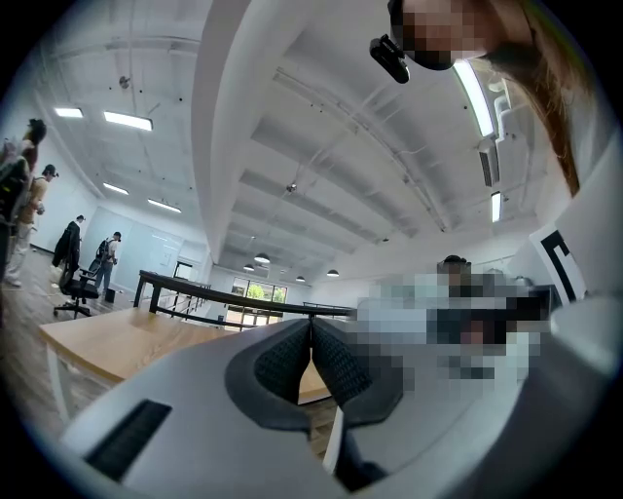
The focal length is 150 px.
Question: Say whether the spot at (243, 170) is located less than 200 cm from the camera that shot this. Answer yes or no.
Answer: No

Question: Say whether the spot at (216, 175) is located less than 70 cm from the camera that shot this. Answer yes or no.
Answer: No

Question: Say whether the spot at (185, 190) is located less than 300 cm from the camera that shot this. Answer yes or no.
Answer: No

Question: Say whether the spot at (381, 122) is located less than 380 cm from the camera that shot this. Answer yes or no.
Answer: Yes

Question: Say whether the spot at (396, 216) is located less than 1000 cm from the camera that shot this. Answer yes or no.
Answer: Yes

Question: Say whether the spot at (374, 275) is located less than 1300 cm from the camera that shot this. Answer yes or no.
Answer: Yes

